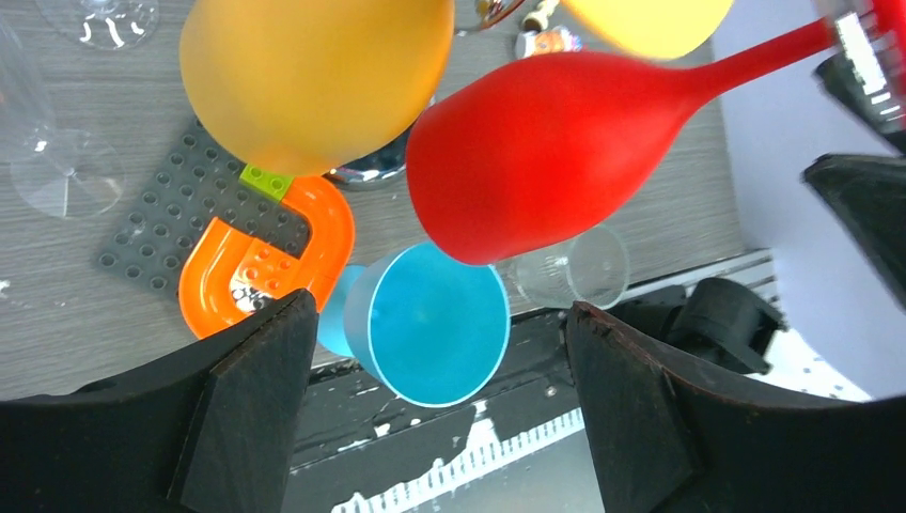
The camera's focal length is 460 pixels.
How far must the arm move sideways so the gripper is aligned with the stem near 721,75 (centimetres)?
8.3 centimetres right.
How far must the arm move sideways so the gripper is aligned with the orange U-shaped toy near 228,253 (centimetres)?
15.2 centimetres left.
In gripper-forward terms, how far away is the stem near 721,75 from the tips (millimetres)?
Approx. 46 millimetres.
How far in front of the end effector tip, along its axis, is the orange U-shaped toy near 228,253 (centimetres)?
Approx. 12.5 centimetres.
